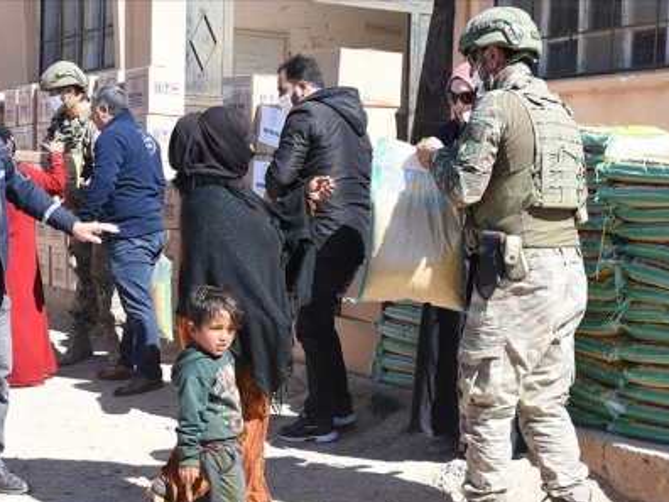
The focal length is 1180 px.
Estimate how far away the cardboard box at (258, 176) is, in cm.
746.9
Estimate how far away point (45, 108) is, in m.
10.82
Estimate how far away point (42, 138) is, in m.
10.88
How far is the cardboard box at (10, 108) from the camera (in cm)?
1158.6
